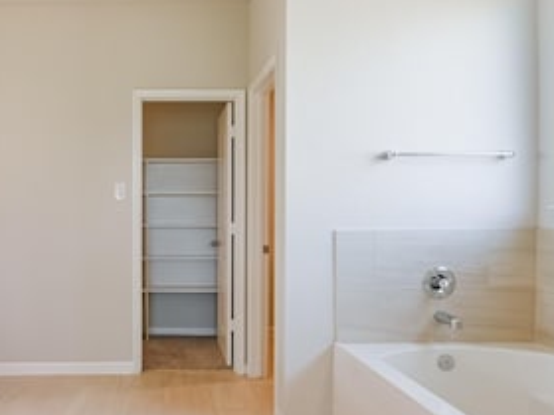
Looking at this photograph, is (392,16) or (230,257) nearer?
(392,16)

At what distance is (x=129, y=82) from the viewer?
11.5 feet

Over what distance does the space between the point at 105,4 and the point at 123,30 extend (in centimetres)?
21

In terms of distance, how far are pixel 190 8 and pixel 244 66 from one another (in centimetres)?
55

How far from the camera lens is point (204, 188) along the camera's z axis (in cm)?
468

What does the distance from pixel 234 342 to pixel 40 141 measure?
1994 millimetres

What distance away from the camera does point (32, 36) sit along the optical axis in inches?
131

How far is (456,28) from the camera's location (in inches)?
115

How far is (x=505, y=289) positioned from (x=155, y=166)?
2824mm

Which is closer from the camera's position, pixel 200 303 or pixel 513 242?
pixel 513 242

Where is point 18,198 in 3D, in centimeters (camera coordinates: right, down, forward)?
(-180, -7, 333)

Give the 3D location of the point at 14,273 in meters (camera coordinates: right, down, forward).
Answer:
(-1.83, 0.46, 3.32)

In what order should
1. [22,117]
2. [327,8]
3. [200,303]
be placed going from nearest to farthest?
[327,8]
[22,117]
[200,303]

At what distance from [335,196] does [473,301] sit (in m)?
0.87

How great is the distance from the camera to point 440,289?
2878 mm

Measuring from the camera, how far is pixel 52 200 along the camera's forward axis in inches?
133

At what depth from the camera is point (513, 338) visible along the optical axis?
3004mm

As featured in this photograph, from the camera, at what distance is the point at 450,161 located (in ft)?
9.60

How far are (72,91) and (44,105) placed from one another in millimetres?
217

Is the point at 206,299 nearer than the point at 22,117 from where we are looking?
No

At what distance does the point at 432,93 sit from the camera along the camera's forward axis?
2891 mm

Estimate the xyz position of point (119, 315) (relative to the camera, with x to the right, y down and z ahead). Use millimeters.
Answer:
(-1115, 757, 3509)

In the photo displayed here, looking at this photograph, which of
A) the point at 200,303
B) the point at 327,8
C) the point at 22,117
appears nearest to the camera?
the point at 327,8
